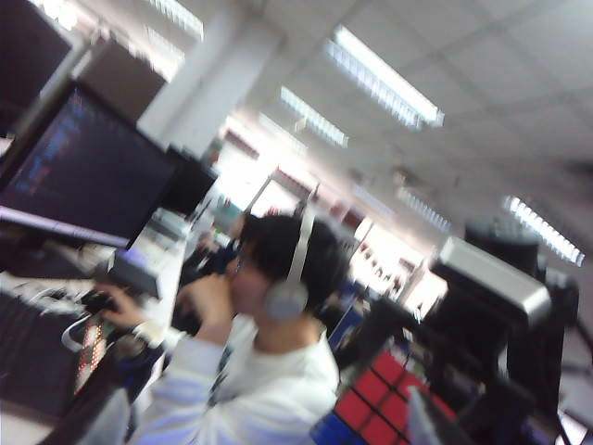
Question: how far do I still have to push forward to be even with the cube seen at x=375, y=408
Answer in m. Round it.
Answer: 0.11m.

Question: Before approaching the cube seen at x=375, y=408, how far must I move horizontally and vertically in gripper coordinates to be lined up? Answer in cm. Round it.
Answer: Right by 5cm, down by 15cm.

